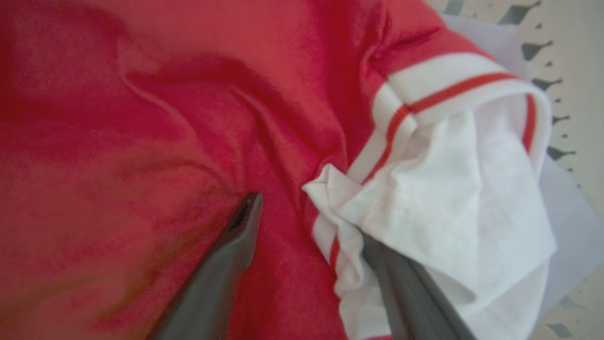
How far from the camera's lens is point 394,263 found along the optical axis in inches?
2.74
